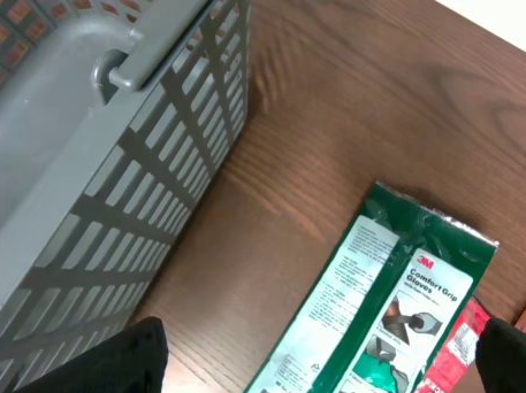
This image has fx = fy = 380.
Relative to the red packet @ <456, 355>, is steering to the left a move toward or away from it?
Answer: away from
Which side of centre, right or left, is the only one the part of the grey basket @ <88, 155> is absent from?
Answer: right
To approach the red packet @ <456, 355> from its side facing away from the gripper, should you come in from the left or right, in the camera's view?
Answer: right
